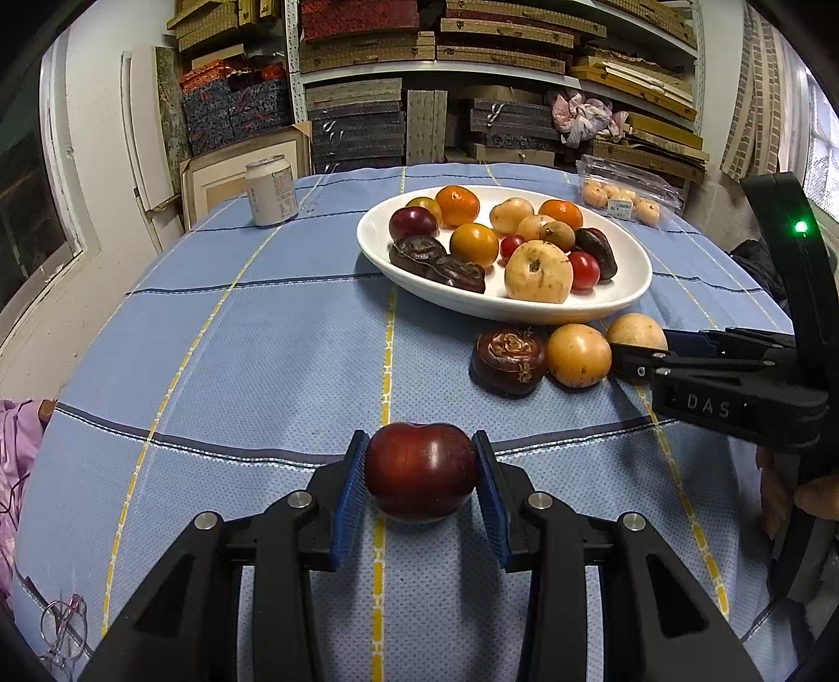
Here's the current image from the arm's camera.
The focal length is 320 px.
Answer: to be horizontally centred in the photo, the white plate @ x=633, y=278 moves left.
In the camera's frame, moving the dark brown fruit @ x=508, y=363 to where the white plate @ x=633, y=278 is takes 12.8 centimetres right, 6.7 centimetres up and 5.3 centimetres forward.
